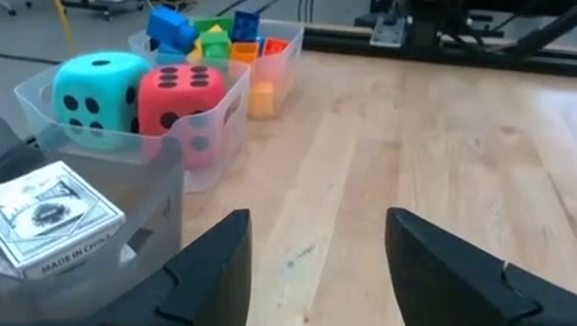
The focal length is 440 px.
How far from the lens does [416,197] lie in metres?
0.404

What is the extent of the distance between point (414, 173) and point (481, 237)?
9.6cm

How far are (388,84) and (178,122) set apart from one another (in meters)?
0.358

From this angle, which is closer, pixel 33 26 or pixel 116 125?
pixel 116 125

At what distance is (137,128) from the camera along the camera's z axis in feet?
1.487

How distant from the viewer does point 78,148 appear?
0.398 meters

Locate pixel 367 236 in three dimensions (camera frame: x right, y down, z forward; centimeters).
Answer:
(6.4, 5.9, 36.5)

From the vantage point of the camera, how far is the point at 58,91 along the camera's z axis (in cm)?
43.0

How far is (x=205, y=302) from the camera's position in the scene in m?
0.064

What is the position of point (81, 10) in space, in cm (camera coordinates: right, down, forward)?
(-193.4, -142.2, 399.5)

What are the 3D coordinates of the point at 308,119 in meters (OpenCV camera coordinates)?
(0.023, -0.052, 0.530)

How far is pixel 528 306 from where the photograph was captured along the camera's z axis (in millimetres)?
62

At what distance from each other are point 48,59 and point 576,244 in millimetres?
3212

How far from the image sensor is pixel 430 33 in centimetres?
70.0

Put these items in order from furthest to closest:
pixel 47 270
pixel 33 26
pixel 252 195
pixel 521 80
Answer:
1. pixel 33 26
2. pixel 521 80
3. pixel 252 195
4. pixel 47 270

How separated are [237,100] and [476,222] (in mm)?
240

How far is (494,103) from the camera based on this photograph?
576mm

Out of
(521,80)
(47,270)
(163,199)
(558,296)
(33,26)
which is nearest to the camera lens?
(558,296)

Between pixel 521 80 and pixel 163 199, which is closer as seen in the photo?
pixel 163 199

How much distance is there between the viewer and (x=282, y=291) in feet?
1.046

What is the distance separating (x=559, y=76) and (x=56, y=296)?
0.711m

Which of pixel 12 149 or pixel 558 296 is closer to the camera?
pixel 558 296

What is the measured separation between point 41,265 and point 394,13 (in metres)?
0.736
